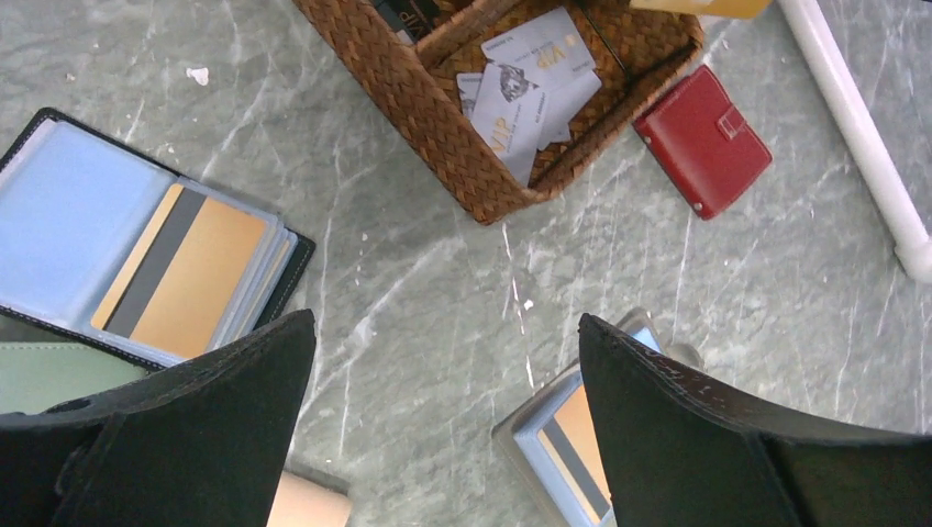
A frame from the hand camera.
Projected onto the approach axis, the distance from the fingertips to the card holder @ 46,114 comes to 14 centimeters.
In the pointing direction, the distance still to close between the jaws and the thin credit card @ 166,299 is 6 centimeters.
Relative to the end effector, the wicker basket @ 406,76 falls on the left.
